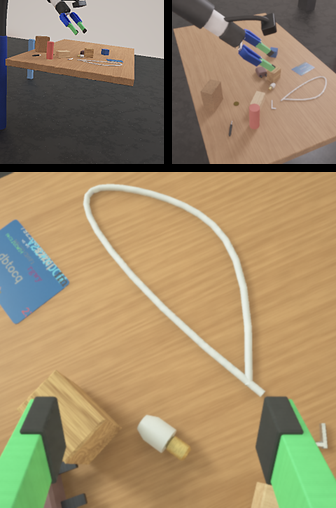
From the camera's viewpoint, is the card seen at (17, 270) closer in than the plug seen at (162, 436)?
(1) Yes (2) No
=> 2
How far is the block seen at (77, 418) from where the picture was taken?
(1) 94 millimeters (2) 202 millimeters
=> 2
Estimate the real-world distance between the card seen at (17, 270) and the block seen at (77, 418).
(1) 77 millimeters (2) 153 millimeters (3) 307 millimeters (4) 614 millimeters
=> 2
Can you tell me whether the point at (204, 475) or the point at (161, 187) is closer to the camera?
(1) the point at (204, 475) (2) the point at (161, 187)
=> 1
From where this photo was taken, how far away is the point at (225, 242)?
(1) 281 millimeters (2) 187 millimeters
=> 1
